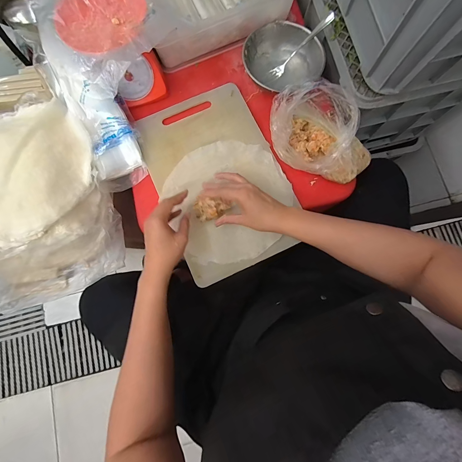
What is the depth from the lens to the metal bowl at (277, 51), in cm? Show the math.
Opposite edges: (242, 56), (325, 56)
Actual size parallel to the image plane ≈ 18.7 cm
Size in the image = 325 - 242 = 83 px
Focal length ≈ 270 px
Depth = focal length · actual size / size in the image = 270 · 18.7 / 83 = 60.8 cm
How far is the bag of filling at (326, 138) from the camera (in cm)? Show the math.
Opposite edges: (324, 79), (324, 178)
Actual size parallel to the image plane ≈ 19.2 cm
Size in the image = 178 - 79 = 99 px
Depth = focal length · actual size / size in the image = 270 · 19.2 / 99 = 52.4 cm
